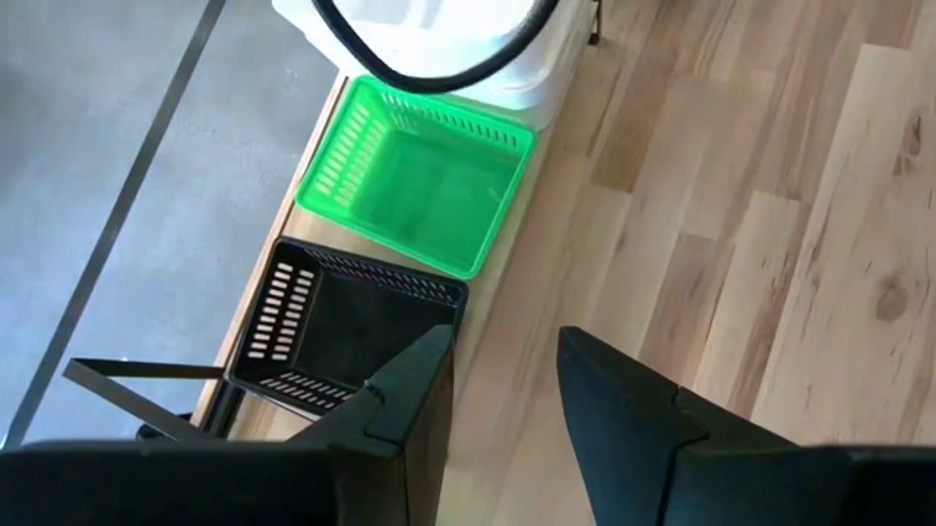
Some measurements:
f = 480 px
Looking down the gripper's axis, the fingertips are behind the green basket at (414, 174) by 31.9 centimetres.
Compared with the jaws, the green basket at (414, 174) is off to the left.
